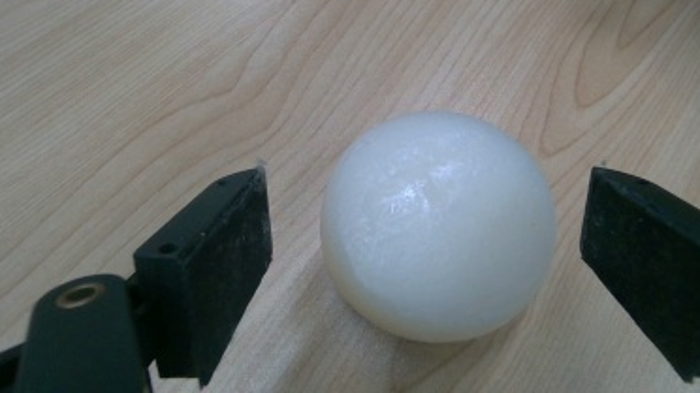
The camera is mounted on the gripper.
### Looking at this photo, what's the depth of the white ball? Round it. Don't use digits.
Ten centimetres.

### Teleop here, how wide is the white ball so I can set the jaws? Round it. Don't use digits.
Six centimetres.

